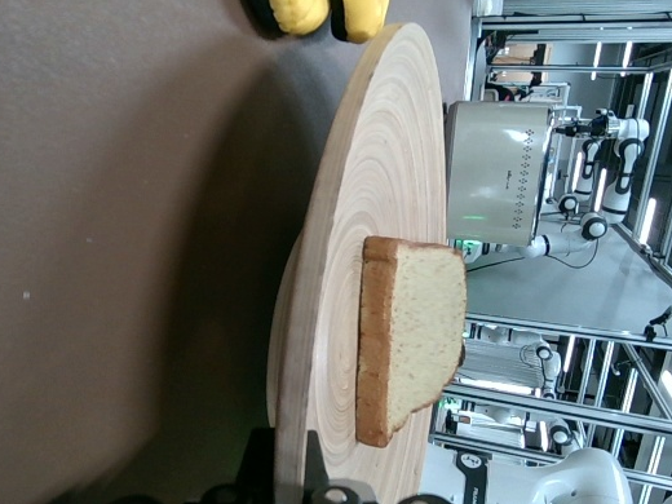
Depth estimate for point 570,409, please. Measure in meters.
Approximately 1.460 m

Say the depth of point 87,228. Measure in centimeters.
Approximately 10.9 cm

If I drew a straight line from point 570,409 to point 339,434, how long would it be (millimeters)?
Approximately 1463 mm

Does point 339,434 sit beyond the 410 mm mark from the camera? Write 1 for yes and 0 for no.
0

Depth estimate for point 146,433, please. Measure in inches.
Approximately 5.4 in

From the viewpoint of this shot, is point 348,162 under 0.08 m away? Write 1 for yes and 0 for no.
0

